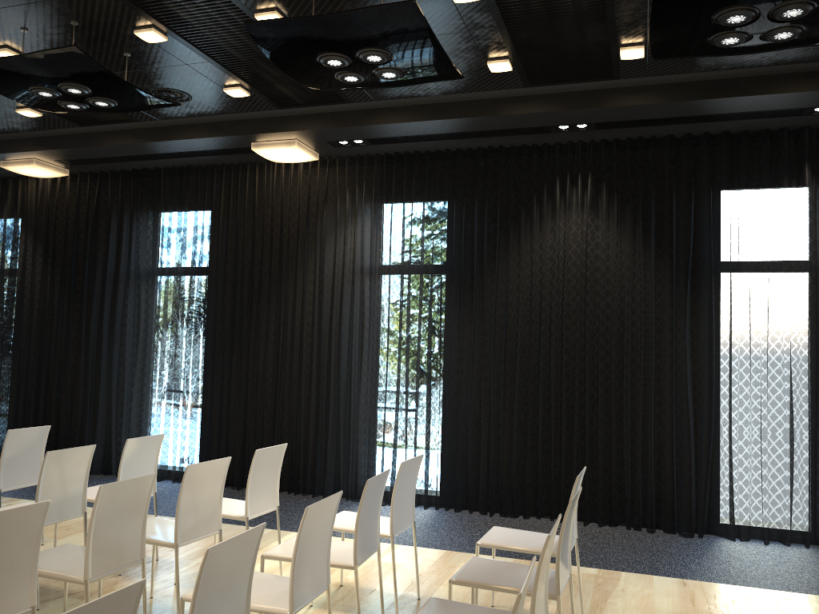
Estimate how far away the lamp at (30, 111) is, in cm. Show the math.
Edge pixels: (16, 106), (41, 116)
True span ≈ 25.7 cm
Span in the image = √((41 - 16)² + (116 - 106)²) = 27 px
Focal length ≈ 710 px
Distance from the camera = focal length · true span / span in the image = 710 · 25.7 / 27 = 675.8 cm
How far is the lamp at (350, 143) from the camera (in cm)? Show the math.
Edge pixels: (330, 144), (371, 142)
True span ≈ 40.5 cm
Span in the image = √((371 - 330)² + (144 - 142)²) = 41 px
Distance from the camera = focal length · true span / span in the image = 710 · 40.5 / 41 = 701.3 cm
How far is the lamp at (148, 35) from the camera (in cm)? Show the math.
Edge pixels: (134, 30), (167, 39)
True span ≈ 24.4 cm
Span in the image = √((167 - 134)² + (39 - 30)²) = 34 px
Distance from the camera = focal length · true span / span in the image = 710 · 24.4 / 34 = 509.5 cm
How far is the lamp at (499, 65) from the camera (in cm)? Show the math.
Edge pixels: (488, 67), (511, 63)
True span ≈ 17.5 cm
Span in the image = √((511 - 488)² + (67 - 63)²) = 23 px
Distance from the camera = focal length · true span / span in the image = 710 · 17.5 / 23 = 540.2 cm
